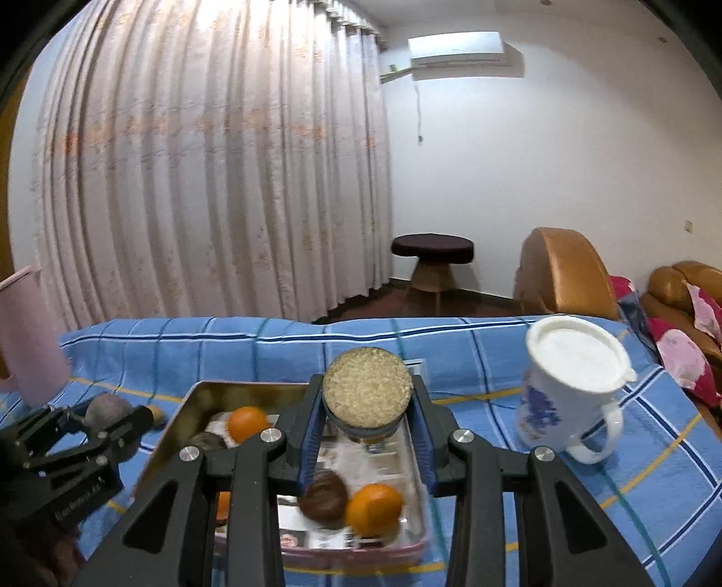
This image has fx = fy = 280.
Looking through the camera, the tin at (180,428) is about 7.5 inches away.
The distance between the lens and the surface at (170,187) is 34.4 inches.
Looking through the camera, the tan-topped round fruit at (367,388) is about 3.9 inches away.
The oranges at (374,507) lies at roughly 5.5 inches from the camera.
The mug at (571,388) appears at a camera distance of 5.7 inches.
